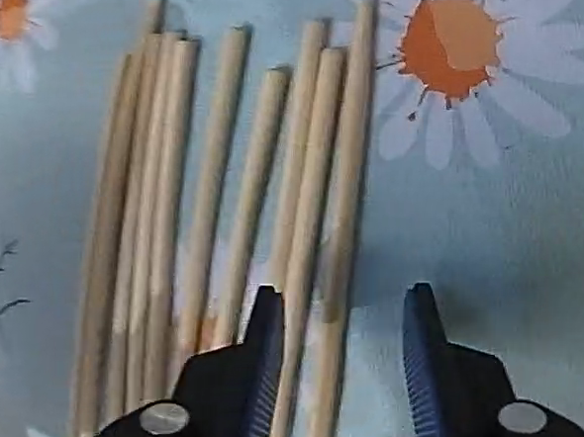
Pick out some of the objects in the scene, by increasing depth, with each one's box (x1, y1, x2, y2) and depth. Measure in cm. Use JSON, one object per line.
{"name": "wooden chopstick", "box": [170, 27, 250, 380], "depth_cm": 15.1}
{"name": "wooden chopstick", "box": [142, 39, 200, 402], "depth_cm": 15.5}

